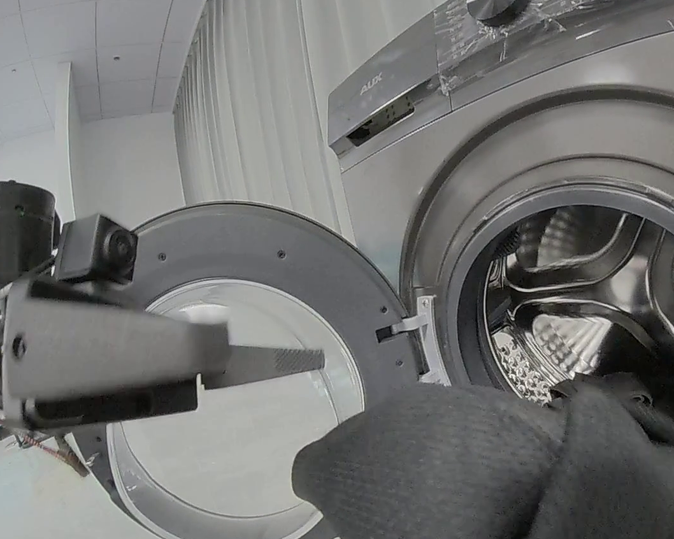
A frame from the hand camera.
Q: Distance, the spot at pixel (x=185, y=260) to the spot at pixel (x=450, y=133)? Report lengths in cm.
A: I get 29.9 centimetres.
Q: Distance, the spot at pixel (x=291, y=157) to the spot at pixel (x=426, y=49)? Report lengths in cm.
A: I get 124.1 centimetres.
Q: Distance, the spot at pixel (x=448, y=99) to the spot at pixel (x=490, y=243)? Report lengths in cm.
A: I get 14.7 centimetres.
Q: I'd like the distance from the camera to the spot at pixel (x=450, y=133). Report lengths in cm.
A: It's roughly 30.3 centimetres from the lens.
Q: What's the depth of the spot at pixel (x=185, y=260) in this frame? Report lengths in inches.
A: The spot at pixel (x=185, y=260) sits about 14.0 inches away.
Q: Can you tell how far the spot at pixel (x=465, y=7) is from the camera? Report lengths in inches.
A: Roughly 10.1 inches.
